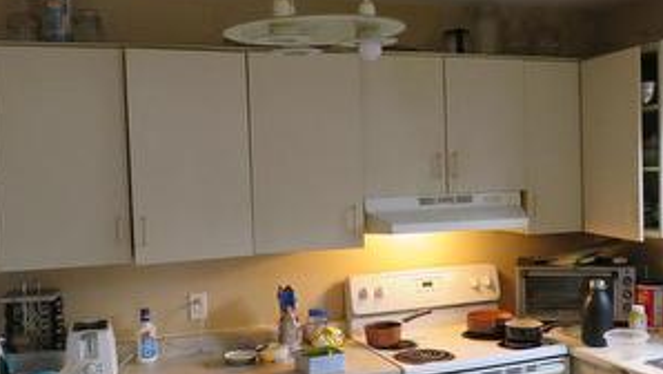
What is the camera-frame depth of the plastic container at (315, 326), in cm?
294.3
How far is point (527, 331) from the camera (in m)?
2.98
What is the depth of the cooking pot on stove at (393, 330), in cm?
304.9
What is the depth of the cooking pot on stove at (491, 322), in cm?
318.4
